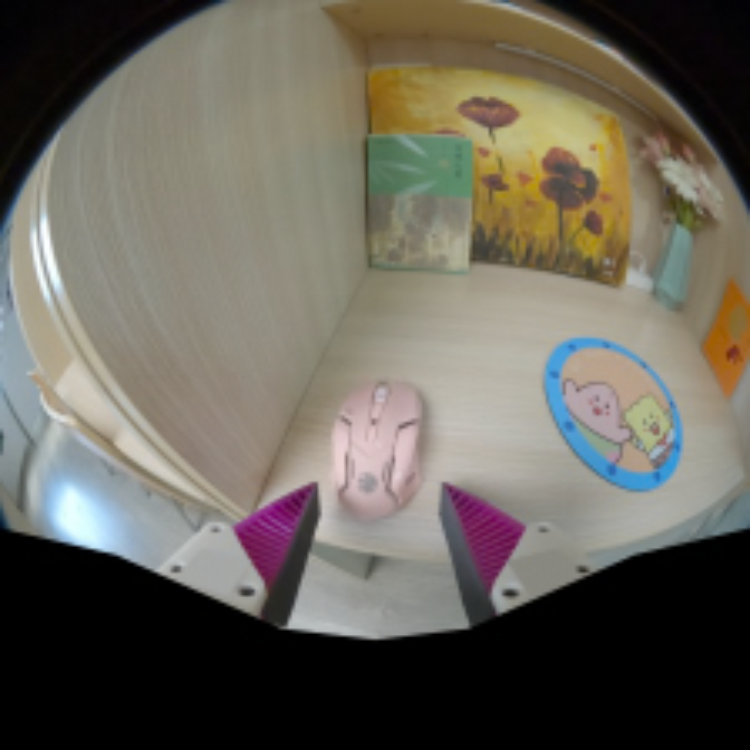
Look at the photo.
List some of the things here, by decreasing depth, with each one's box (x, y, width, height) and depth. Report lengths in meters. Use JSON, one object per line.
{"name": "green book", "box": [368, 134, 104, 137], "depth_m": 0.384}
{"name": "pink computer mouse", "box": [331, 382, 91, 137], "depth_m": 0.206}

